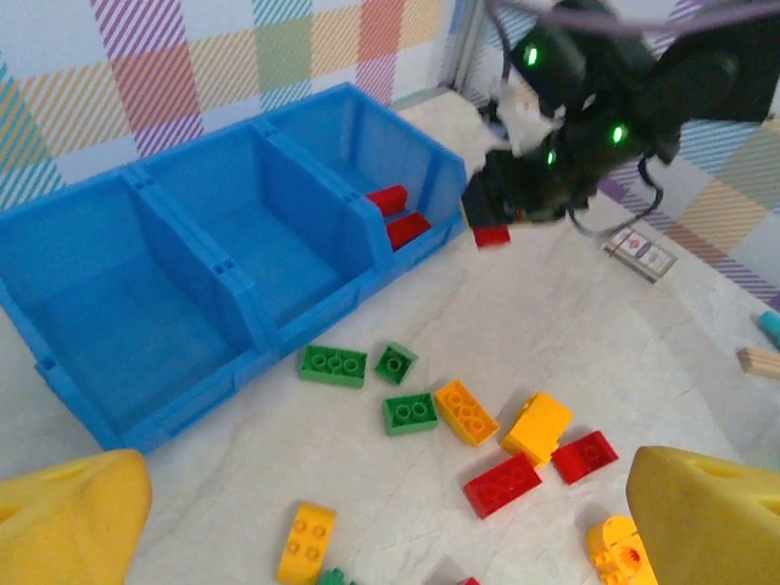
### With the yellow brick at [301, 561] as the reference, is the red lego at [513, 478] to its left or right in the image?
Right.

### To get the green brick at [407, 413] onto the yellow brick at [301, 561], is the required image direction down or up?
Down.

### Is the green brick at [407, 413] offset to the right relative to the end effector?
Yes.

